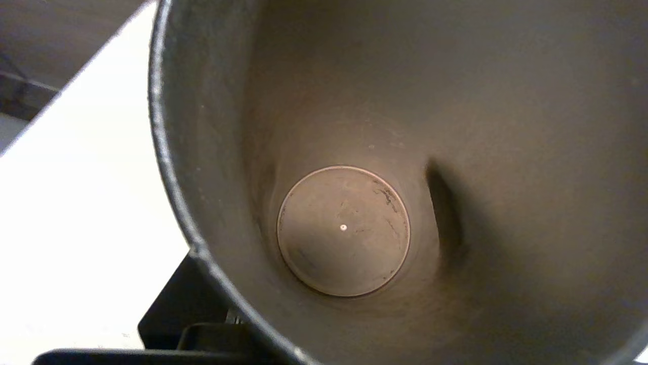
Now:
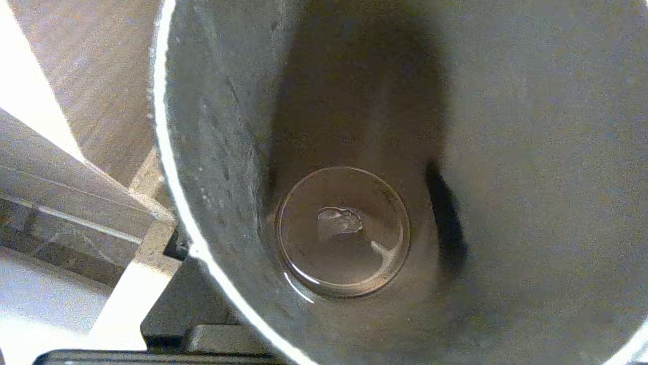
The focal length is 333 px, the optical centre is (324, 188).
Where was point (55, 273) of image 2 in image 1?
hidden
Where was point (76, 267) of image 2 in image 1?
hidden
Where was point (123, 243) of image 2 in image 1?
hidden
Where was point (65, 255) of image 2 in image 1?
hidden
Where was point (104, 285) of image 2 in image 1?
hidden
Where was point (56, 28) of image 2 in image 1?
out of view
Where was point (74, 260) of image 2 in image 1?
hidden
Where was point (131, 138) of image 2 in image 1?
out of view
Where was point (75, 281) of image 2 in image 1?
hidden
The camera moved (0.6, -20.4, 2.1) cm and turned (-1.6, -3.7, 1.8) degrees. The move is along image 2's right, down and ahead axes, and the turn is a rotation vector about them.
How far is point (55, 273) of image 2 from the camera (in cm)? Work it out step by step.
Match in image 1: hidden, so can't triangulate
Estimated depth ≈ 49.4 cm
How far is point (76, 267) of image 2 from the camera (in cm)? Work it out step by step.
Match in image 1: hidden, so can't triangulate
Estimated depth ≈ 51.7 cm
